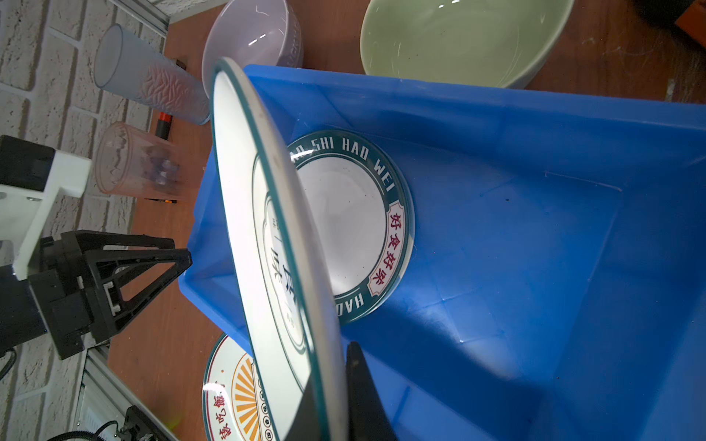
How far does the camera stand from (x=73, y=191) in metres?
0.190

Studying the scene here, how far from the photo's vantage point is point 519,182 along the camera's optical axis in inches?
8.52

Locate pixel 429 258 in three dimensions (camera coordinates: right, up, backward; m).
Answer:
(0.090, -0.040, -0.246)

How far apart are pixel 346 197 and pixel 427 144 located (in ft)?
0.324

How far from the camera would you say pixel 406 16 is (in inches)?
9.64

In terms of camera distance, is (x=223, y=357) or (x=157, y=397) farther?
(x=157, y=397)

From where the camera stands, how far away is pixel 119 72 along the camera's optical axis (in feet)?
1.053

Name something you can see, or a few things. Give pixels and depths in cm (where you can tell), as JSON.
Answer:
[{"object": "frosted tumbler", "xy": [149, 82], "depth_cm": 35.1}, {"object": "clear tumbler", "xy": [141, 164]}]

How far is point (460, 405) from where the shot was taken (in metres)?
0.221

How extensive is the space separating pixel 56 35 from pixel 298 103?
1.821 ft

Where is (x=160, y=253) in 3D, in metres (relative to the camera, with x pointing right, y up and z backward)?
(-0.167, -0.033, -0.231)

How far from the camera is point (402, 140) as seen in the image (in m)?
0.264

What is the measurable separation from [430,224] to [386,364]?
0.463ft

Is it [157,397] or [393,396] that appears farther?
[157,397]

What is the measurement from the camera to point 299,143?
0.293 meters

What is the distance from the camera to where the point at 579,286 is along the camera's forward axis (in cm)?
19.2

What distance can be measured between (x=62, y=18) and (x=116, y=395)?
0.695 m

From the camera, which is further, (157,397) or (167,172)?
(157,397)
